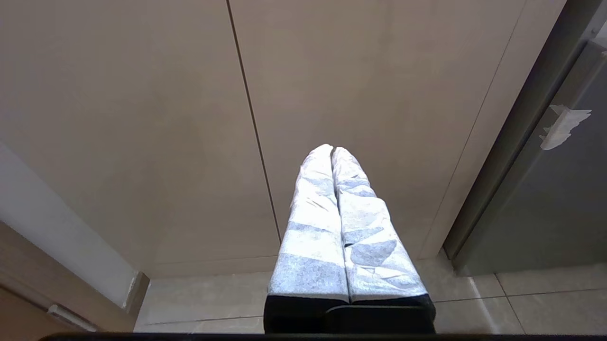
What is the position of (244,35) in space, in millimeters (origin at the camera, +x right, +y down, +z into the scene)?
(-94, -220, 502)

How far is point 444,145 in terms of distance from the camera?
71.0cm

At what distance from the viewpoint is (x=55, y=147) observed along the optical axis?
647 mm

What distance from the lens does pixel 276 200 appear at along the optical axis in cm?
83.1

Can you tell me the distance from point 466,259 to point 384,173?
1.559 feet

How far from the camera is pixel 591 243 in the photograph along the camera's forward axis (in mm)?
946

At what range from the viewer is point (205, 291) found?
1.100 meters

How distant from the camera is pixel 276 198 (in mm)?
824

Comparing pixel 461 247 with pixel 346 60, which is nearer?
pixel 346 60

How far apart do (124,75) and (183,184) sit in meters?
0.296

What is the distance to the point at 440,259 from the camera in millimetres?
1130

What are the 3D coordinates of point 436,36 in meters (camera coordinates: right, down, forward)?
(0.222, -0.226, 0.521)

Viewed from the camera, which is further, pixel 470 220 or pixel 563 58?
pixel 470 220

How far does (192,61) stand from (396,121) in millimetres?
409

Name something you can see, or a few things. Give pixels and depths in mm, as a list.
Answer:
- cabinet door (142, 118): 609 mm

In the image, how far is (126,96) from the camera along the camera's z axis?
572mm

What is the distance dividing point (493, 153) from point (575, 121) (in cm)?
19.9
